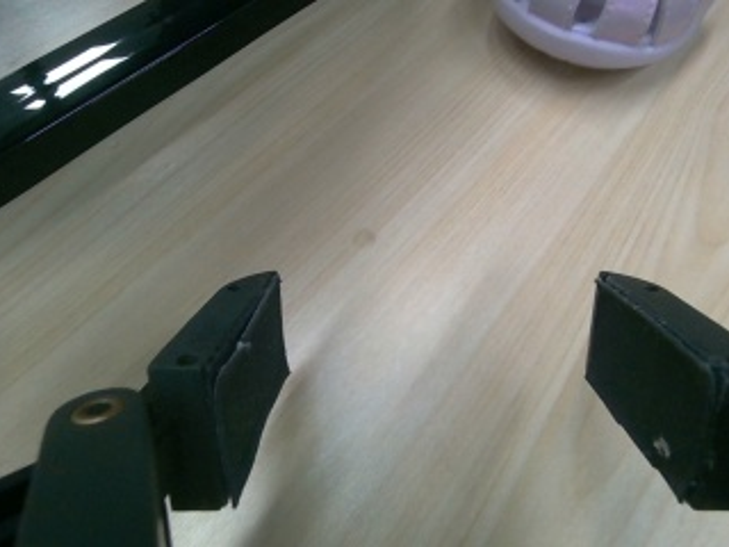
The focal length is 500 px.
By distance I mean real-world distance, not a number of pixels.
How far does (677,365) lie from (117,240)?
136 mm

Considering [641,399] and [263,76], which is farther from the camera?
[263,76]

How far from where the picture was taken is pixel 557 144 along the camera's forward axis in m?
0.157

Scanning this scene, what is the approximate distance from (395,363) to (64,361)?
8.0 cm

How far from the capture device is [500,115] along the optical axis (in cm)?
16.3

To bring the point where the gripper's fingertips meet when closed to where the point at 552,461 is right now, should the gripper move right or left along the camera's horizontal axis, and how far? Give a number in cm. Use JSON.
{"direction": "right", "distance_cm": 2.8}

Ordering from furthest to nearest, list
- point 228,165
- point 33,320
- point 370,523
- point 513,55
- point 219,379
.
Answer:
1. point 513,55
2. point 228,165
3. point 33,320
4. point 370,523
5. point 219,379

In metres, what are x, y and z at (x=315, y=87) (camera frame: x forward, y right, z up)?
(0.169, -0.016, 0.063)

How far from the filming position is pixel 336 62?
17.5 cm

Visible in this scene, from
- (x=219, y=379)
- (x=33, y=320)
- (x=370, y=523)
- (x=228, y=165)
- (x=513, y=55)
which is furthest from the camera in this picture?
(x=513, y=55)

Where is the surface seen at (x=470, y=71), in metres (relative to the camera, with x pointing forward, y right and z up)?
(0.173, 0.038, 0.072)

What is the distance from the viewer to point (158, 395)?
0.222 ft

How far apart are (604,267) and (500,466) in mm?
64

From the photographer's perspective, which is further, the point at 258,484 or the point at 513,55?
the point at 513,55

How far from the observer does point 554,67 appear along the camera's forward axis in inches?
6.89

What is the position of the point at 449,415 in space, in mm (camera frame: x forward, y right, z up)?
(117, 20, -34)

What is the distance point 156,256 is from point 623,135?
150 mm

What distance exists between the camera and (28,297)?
13.1 cm

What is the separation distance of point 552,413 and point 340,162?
0.093 meters

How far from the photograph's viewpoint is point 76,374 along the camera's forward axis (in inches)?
4.79

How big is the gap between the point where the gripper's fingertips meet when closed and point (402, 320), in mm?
17

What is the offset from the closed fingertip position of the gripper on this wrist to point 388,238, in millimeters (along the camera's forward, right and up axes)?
(27, -9, 18)

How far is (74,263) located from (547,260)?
130 mm

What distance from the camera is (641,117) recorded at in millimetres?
164

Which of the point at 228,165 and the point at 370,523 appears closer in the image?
the point at 370,523

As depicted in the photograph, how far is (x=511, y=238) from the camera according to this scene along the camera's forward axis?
0.460 ft

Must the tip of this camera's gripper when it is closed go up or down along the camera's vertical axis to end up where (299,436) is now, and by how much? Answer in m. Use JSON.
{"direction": "down", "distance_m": 0.030}
